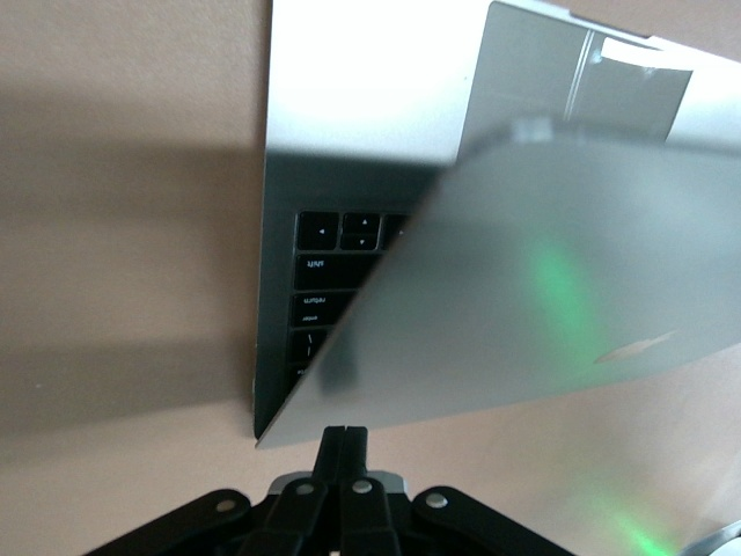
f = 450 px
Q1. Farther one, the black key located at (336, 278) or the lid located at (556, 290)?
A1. the lid

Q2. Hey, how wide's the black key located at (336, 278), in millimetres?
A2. 16 millimetres

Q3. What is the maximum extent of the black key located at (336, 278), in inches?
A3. 1.3 inches

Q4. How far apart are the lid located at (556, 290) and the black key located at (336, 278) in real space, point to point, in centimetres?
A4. 13.2 centimetres

